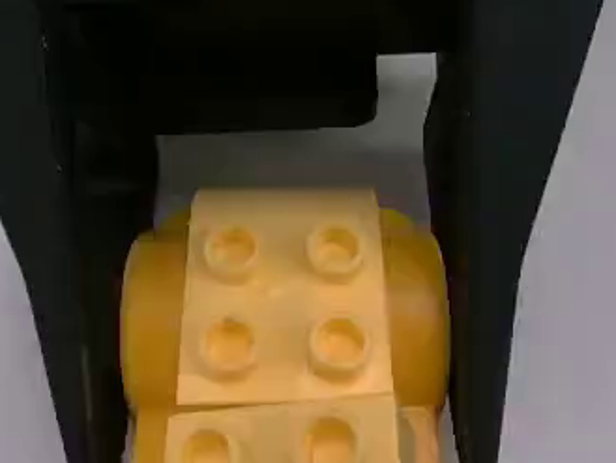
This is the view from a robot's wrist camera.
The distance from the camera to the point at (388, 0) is 12cm.
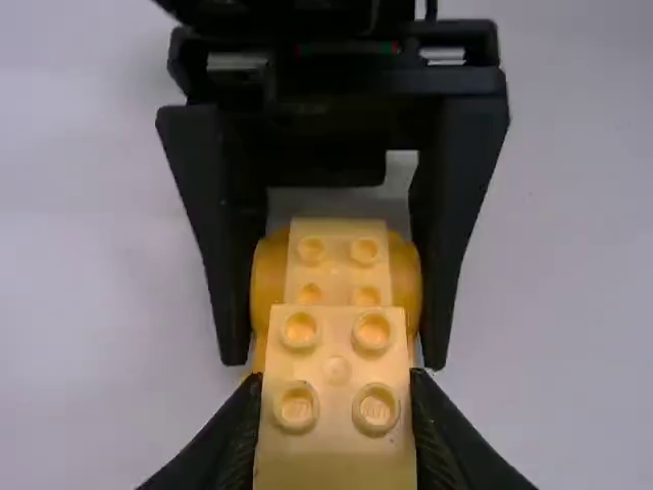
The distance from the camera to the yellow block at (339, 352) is 9cm.
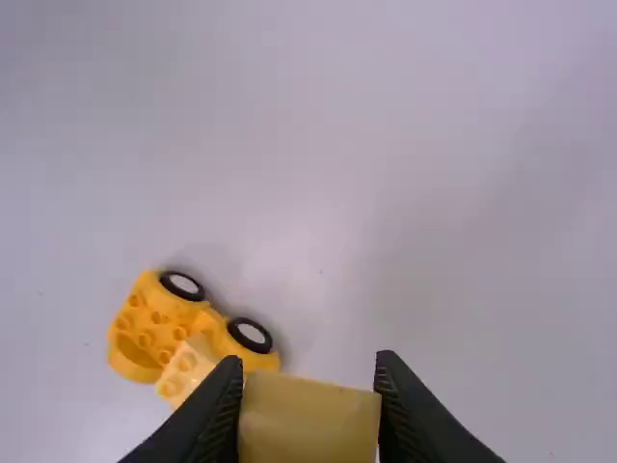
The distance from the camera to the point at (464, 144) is 20cm.
